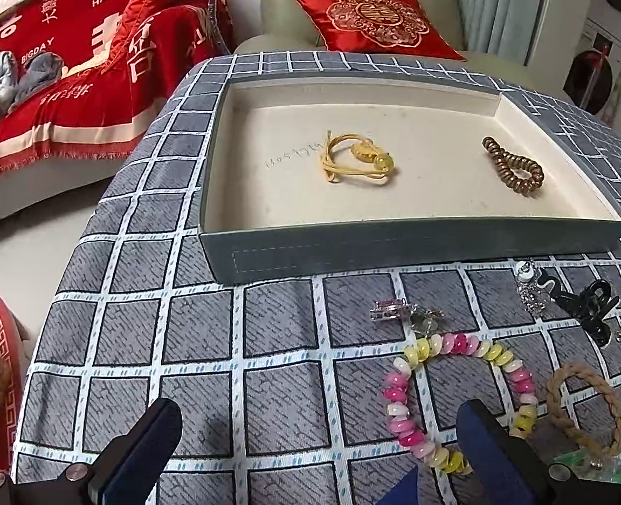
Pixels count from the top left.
So is the tray at (x=412, y=246) further from the camera than 12 centimeters, would you say?
Options: No | Yes
Answer:
Yes
depth of the checked counter at (x=277, y=336)
Options: 8 centimeters | 24 centimeters | 40 centimeters | 14 centimeters
Answer:
14 centimeters
Give the 3D distance separating the checked counter at (x=277, y=336) and the spot at (x=326, y=85).
Options: 24 centimeters | 17 centimeters
Answer:
24 centimeters
Compute the norm of the vector from the small silver clip at (x=403, y=311) to the tray at (x=412, y=246).
Options: 6 centimeters | 3 centimeters
Answer:
3 centimeters
Of the two, the small silver clip at (x=403, y=311) and the spot at (x=85, y=478), which is closest to the camera?
Options: the small silver clip at (x=403, y=311) | the spot at (x=85, y=478)
Answer:
the spot at (x=85, y=478)
Given 8 centimeters, is the spot at (x=345, y=383) nearer the camera than that?
Options: Yes | No
Answer:
No
The spot at (x=257, y=361) is how far from the camera?
Options: 6 centimeters | 9 centimeters | 14 centimeters
Answer:
14 centimeters
